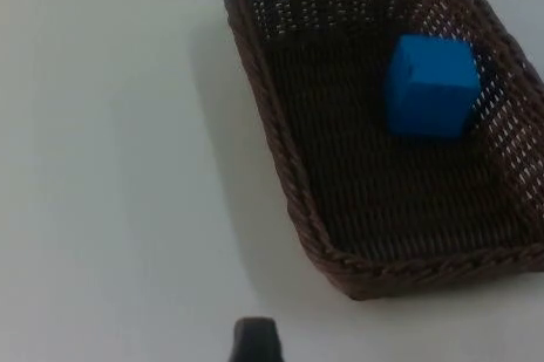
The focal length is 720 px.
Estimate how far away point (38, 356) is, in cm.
42.4
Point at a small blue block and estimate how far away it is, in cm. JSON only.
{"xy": [433, 88], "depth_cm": 48.9}
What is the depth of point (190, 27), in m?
0.63
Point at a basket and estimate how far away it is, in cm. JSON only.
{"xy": [396, 214], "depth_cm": 48.1}
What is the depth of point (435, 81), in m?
0.49
